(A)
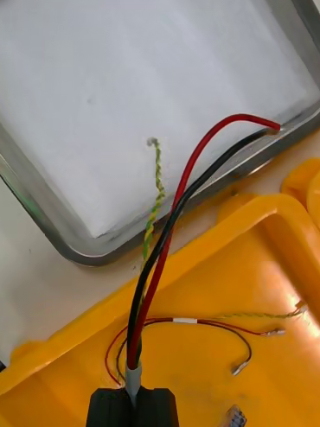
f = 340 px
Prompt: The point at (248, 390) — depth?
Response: 0.337 m

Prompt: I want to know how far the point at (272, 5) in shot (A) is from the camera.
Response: 0.268 m

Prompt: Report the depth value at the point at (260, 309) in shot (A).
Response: 0.322 m

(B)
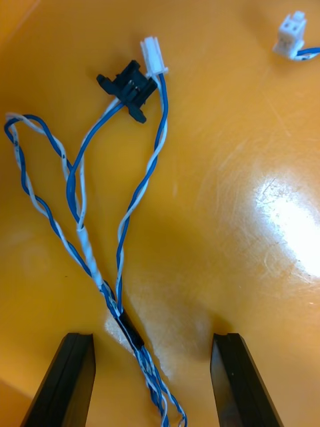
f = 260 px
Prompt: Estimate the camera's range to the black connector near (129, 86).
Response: 0.066 m

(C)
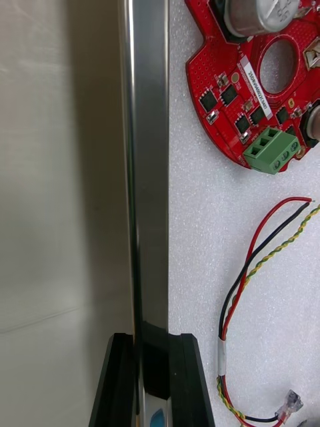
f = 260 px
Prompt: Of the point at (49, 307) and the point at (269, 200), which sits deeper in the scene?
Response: the point at (269, 200)

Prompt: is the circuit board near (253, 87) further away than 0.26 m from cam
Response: no

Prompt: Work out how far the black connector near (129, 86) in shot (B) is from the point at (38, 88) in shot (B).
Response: 0.024 m

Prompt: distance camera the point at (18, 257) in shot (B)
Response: 0.086 m

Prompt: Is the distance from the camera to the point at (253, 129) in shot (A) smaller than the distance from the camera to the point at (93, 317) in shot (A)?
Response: no

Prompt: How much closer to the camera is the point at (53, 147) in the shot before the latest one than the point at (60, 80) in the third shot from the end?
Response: 0.206 m

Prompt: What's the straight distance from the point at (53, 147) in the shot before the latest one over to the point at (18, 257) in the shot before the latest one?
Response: 0.039 m

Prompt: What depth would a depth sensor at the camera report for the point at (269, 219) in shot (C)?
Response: 0.188 m

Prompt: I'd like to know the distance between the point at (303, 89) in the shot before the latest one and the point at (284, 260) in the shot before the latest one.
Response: 0.054 m

